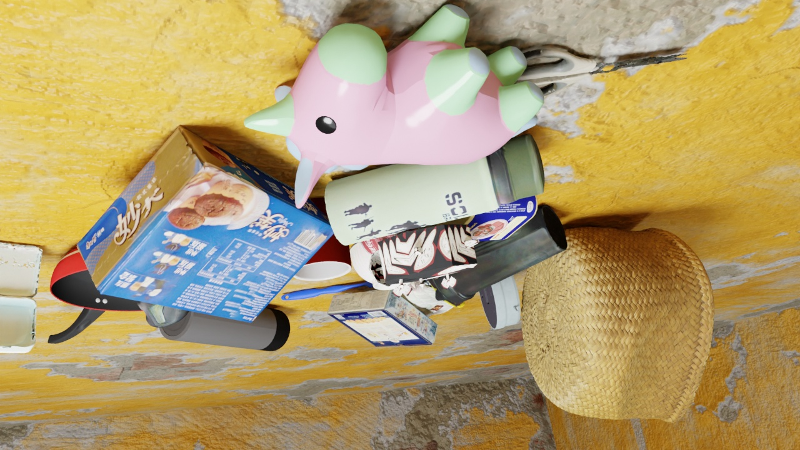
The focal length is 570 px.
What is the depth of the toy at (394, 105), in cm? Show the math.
Edges: (245, 126), (522, 53)
Real size across the view ≈ 23.0 cm
Size in pixels = √((522 - 245)² + (126 - 53)²) = 286 px
Depth = focal length · real size / size in pixels = 570 · 23.0 / 286 = 45.8 cm
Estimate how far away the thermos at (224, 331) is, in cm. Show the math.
Edges: (159, 329), (289, 329)
Real size across the view ≈ 23.4 cm
Size in pixels = 289 - 159 = 130 px
Depth = focal length · real size / size in pixels = 570 · 23.4 / 130 = 102.6 cm
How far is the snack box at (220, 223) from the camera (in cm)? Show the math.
Edges: (225, 150), (100, 294)
Real size across the view ≈ 19.6 cm
Size in pixels = √((225 - 100)² + (294 - 150)²) = 191 px
Depth = focal length · real size / size in pixels = 570 · 19.6 / 191 = 58.5 cm
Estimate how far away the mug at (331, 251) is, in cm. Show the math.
Edges: (323, 197), (305, 281)
Real size across the view ≈ 10.7 cm
Size in pixels = √((323 - 305)² + (281 - 197)²) = 86 px
Depth = focal length · real size / size in pixels = 570 · 10.7 / 86 = 70.9 cm
